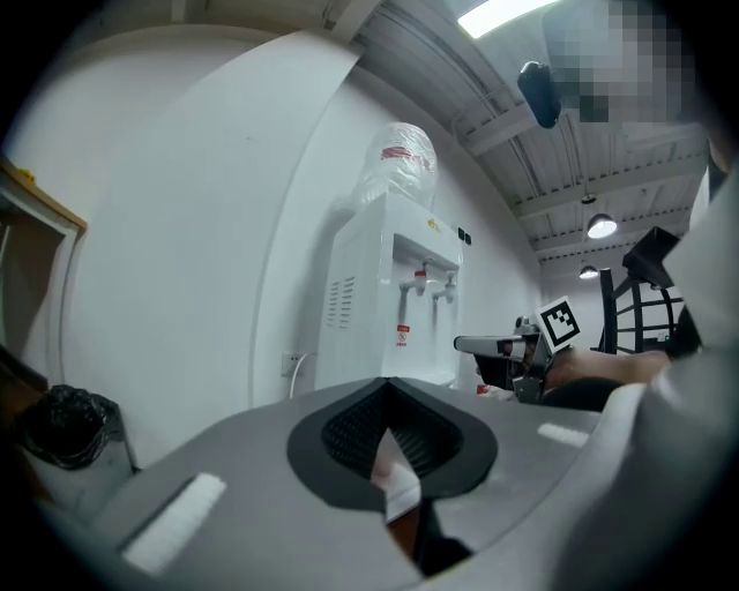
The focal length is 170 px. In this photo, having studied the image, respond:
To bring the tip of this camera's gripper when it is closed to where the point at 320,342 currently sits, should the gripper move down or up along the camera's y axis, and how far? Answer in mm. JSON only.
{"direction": "down", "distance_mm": 85}

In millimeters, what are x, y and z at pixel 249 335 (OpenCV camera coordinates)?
(-275, 90, 336)

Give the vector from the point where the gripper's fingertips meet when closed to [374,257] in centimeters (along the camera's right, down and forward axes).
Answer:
(-0.5, -12.5, 21.7)

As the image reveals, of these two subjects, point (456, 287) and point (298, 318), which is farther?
point (298, 318)

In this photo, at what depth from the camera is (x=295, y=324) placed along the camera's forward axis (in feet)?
2.03

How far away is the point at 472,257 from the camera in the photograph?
1.43 m

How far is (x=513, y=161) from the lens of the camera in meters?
1.77

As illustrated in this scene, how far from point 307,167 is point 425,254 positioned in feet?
2.37

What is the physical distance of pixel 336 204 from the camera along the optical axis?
75.3cm

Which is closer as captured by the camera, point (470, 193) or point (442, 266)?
point (442, 266)

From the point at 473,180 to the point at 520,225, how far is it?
80.24 inches

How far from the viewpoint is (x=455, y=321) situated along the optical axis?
1.472ft

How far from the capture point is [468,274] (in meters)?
1.35

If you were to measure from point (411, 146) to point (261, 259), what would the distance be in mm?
585

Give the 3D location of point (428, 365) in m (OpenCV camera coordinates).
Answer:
(0.139, 0.175, 0.403)

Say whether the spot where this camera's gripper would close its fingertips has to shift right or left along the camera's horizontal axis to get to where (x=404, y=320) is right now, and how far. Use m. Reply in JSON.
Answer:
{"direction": "right", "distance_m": 0.061}

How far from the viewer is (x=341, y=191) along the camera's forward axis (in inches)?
30.32

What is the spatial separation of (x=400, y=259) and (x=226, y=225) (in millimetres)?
414

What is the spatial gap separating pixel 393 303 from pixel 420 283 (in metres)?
0.07

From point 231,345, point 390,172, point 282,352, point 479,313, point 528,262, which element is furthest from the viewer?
point 528,262

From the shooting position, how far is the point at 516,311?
2069 mm

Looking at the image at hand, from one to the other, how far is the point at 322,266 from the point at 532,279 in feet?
13.81

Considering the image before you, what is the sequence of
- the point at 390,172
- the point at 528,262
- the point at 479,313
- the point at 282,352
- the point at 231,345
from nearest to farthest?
the point at 231,345 < the point at 390,172 < the point at 282,352 < the point at 479,313 < the point at 528,262

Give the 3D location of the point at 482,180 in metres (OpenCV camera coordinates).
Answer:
(1.477, -1.560, 1.873)

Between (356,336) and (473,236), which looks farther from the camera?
(473,236)

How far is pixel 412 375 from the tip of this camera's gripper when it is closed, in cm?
30.4

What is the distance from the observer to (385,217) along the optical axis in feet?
1.05
